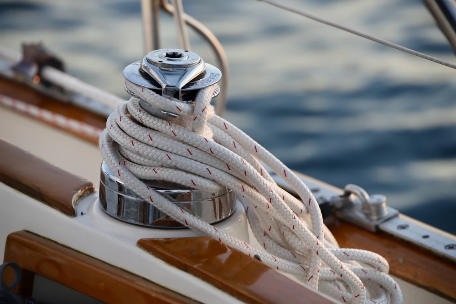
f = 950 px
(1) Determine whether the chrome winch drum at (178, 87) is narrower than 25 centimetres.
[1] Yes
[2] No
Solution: 1
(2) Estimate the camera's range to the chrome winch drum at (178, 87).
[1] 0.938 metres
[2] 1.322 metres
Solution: 1
